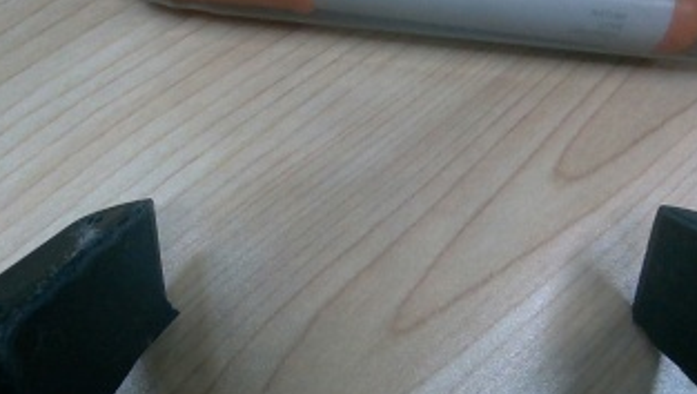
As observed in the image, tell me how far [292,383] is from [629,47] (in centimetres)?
10.9

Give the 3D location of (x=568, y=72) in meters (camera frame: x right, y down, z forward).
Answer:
(0.057, -0.032, 0.123)

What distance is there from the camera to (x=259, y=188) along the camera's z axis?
0.11 m

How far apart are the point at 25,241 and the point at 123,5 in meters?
0.07

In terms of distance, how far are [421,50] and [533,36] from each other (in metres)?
0.03

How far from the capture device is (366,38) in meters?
0.13

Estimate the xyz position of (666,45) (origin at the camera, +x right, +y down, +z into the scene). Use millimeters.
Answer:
(76, -36, 114)

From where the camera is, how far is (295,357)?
0.305 ft

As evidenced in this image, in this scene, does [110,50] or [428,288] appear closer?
[428,288]

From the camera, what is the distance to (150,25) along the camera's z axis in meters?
0.13

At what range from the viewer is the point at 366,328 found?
95 millimetres

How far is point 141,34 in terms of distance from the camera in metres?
0.13

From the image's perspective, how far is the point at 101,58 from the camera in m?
0.12

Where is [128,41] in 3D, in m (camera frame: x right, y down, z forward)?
(-0.057, -0.041, 0.127)

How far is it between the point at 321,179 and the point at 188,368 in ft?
0.16

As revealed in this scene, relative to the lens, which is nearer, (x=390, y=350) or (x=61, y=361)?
(x=61, y=361)

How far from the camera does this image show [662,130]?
0.12 meters

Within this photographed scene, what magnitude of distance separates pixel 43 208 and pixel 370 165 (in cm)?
7.3

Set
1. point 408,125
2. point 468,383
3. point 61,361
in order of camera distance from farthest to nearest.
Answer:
point 408,125, point 468,383, point 61,361

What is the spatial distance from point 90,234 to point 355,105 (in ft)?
0.22

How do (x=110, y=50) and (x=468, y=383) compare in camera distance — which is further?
(x=110, y=50)

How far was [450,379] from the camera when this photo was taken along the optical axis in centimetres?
9.1

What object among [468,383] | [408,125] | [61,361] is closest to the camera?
[61,361]
